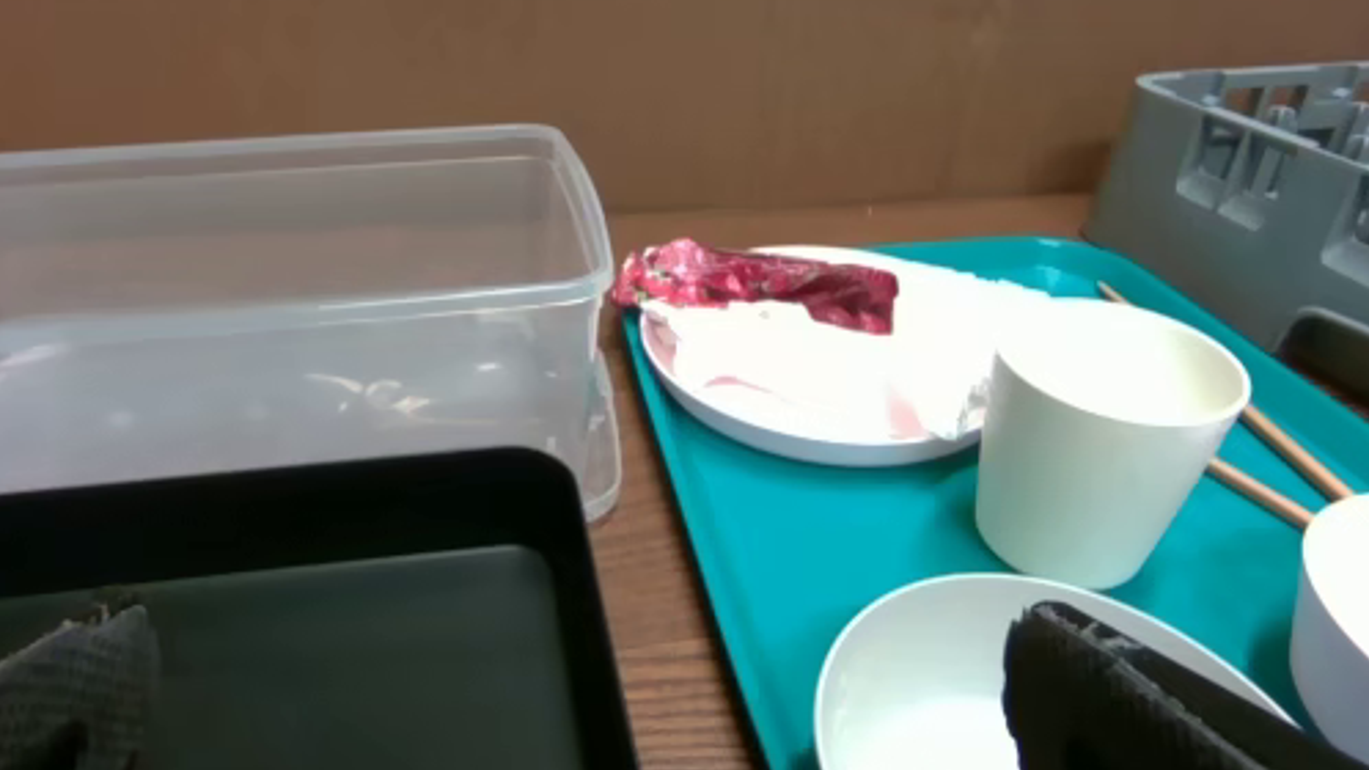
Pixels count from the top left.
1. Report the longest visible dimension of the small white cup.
10.2 cm
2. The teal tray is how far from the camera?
34.2 cm
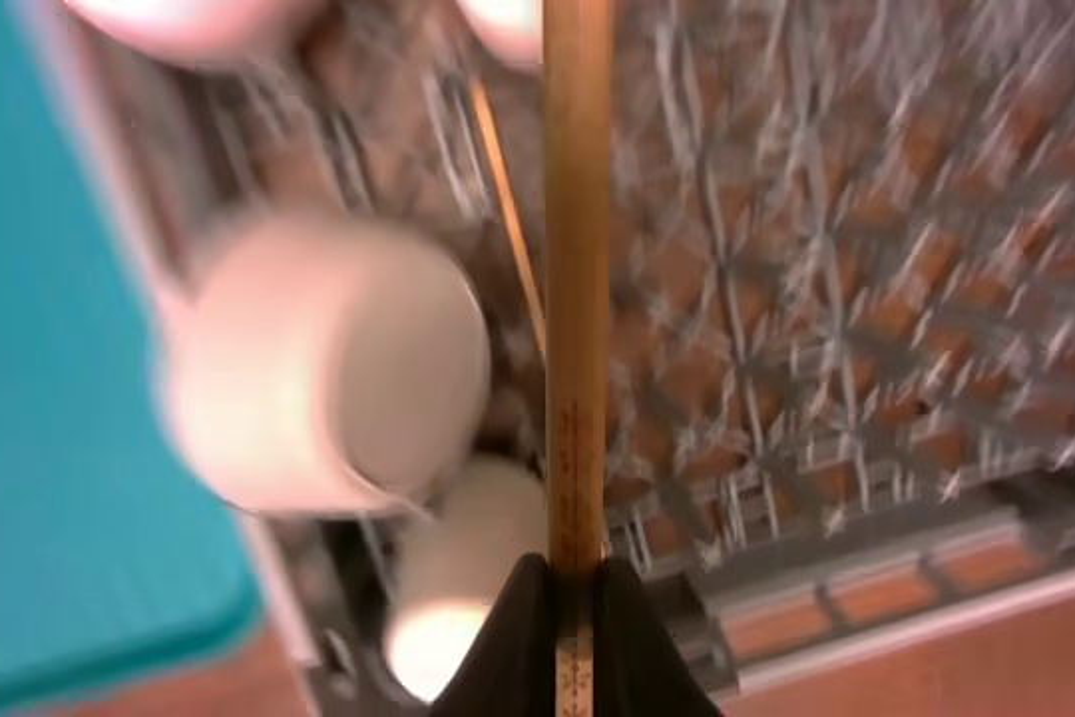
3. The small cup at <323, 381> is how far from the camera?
18.7 cm
